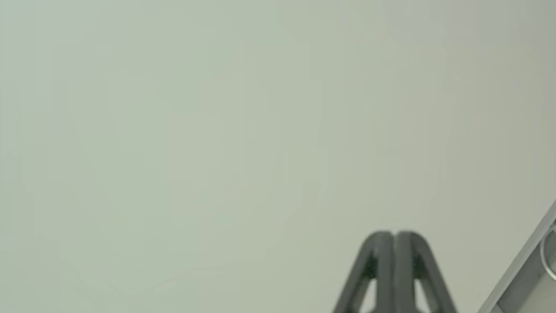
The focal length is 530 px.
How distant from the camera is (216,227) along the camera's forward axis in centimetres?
82.4

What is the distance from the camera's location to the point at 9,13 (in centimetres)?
72.0

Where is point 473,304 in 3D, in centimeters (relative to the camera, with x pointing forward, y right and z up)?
(83.7, 32.9, -25.4)

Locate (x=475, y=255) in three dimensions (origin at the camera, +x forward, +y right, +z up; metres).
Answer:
(0.797, 0.315, -0.159)

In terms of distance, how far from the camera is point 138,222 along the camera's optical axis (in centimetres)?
83.5

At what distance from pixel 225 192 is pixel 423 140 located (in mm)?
296

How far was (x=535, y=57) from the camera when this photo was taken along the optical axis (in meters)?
0.657

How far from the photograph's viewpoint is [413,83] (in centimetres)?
69.3

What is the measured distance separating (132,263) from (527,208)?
623 mm

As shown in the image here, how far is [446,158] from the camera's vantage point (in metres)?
0.733

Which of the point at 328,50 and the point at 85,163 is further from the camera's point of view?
the point at 85,163

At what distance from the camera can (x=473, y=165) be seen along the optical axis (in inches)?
28.76

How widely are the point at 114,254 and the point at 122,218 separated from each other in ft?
0.234

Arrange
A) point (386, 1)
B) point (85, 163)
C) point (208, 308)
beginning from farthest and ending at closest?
point (208, 308) → point (85, 163) → point (386, 1)

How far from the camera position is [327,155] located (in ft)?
2.469

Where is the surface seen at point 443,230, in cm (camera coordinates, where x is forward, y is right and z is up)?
(78.2, 25.4, -11.3)

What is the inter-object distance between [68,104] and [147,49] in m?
0.134

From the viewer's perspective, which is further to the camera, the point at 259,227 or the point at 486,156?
the point at 259,227

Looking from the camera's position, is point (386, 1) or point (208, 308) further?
point (208, 308)

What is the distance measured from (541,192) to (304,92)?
38.5 centimetres

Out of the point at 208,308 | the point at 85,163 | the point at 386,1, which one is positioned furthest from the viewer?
the point at 208,308

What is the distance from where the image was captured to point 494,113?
0.694 m

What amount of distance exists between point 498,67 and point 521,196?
20.6cm
